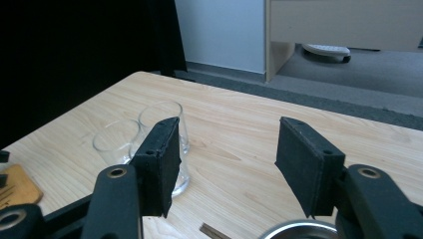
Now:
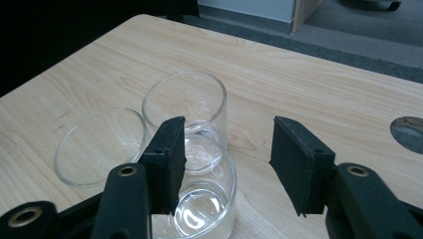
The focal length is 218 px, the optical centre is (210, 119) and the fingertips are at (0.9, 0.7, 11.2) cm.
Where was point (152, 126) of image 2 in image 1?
[145, 129]
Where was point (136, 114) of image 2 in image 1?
[134, 121]
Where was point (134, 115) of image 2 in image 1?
[133, 122]
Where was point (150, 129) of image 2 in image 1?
[143, 132]
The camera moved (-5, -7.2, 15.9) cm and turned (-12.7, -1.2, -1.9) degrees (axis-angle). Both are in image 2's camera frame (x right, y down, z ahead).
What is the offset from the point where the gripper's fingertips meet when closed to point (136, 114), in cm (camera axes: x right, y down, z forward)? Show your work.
In image 1: (134, 121)
Lens distortion: small
Corrected for the turn = (134, 121) rotated by (12.7, 1.2, 1.9) degrees = (138, 70)
Shift in y = 70 - 114 = -44 px
Pixels from centre = 70 - 119 = -49 px
Depth = (focal length * move down - pixels from centre * move ahead) / shift = (218 * (-7.2) - (-49) * 15.9) / (-44) = (-1569.6 - (-779.1)) / (-44) = -790.5 / (-44) = 18.0 cm
Right of the camera = (x - centre x) * depth / focal length = (136 - 210) * 18.0 / 218 = -6.1 cm
Down from the camera = (y - centre y) * depth / focal length = (114 - 119) * 18.0 / 218 = -0.4 cm
From the fingertips = (right, down, depth) - fingertips = (-6.1, -0.4, 18.0) - (0.9, 0.7, 11.2) = (-7.0, -1.1, 6.8) cm
Between the fingers? no
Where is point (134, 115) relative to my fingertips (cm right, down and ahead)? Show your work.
In image 1: (133, 122)
Lens distortion: small
Corrected for the turn = (133, 122) rotated by (12.7, 1.2, 1.9) degrees = (137, 71)
Shift in y = 71 - 115 = -44 px
Pixels from centre = 71 - 119 = -48 px
Depth = (focal length * move down - pixels from centre * move ahead) / shift = (218 * (-7.2) - (-48) * 15.9) / (-44) = (-1569.6 - (-763.2)) / (-44) = -806.4 / (-44) = 18.3 cm
Right of the camera = (x - centre x) * depth / focal length = (134 - 210) * 18.3 / 218 = -6.4 cm
Down from the camera = (y - centre y) * depth / focal length = (115 - 119) * 18.3 / 218 = -0.3 cm
From the fingertips = (right, down, depth) - fingertips = (-6.4, -0.3, 18.3) - (0.9, 0.7, 11.2) = (-7.3, -1.0, 7.1) cm
Between the fingers? no
